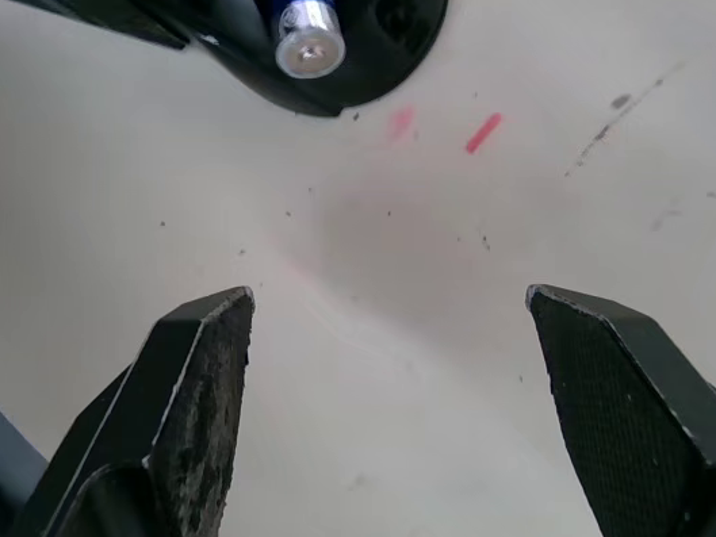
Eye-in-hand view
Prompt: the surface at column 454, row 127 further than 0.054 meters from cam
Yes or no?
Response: yes

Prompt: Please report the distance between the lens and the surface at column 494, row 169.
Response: Estimated at 0.134 meters.

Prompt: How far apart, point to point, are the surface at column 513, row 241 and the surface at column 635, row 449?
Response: Straight line: 0.071 meters.

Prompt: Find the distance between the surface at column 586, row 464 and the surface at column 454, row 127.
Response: 0.086 meters or so.

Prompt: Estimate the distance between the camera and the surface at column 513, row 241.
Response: Somewhere near 0.132 meters.

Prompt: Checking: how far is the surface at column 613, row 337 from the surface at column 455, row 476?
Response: About 0.071 meters apart.

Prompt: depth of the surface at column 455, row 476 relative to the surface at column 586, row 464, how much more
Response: 0.048 meters more distance.

